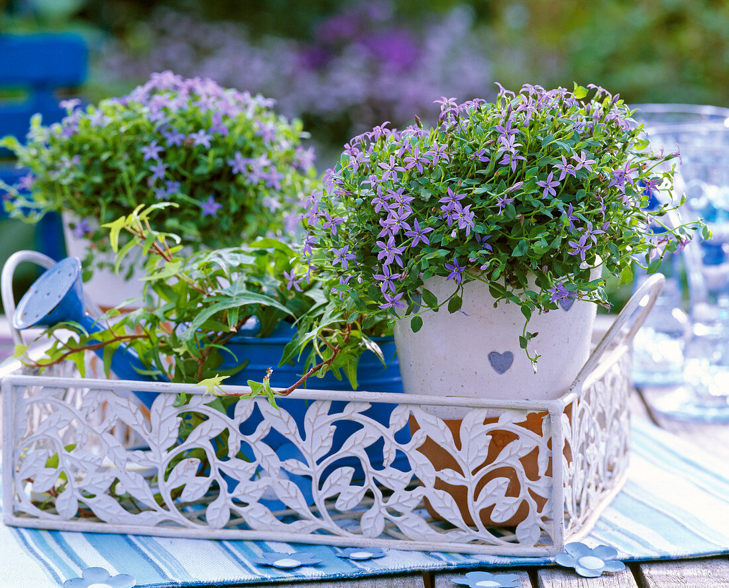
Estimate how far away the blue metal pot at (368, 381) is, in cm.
137.2
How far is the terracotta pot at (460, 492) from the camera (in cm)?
132.9
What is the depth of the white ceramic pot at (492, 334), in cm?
131.2
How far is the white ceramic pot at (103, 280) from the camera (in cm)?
155.4
